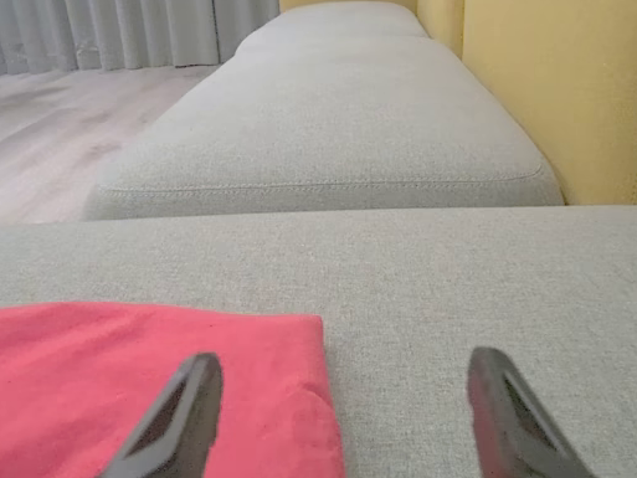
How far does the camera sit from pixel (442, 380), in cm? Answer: approx. 27 centimetres
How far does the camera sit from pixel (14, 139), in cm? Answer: approx. 244 centimetres
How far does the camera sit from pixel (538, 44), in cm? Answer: approx. 91 centimetres
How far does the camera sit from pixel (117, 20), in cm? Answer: approx. 389 centimetres
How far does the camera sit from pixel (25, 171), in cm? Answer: approx. 201 centimetres
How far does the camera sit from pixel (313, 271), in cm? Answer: approx. 37 centimetres
